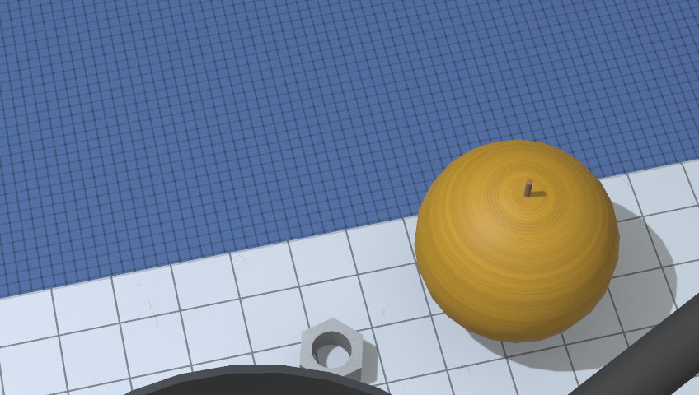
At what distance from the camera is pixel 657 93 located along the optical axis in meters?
1.665

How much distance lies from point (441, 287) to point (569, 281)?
0.170ft

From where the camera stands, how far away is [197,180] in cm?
160.5

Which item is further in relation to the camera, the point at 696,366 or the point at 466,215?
the point at 466,215

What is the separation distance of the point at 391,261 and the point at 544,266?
97 millimetres

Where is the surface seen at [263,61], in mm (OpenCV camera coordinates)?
(-89, -141, 1676)

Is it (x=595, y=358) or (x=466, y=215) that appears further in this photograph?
(x=595, y=358)

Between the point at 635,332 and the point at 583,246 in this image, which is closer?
the point at 583,246

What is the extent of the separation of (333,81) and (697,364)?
1135 mm

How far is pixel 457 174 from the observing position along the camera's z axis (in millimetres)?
653

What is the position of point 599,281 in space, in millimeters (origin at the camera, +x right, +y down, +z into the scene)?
(100, 34, 648)

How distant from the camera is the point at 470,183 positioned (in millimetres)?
646

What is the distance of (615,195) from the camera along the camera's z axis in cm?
72.7

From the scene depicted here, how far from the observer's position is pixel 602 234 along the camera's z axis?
64.4cm

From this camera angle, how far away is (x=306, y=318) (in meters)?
0.695

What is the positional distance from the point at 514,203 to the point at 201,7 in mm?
1113

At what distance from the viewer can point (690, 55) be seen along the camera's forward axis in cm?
168.9
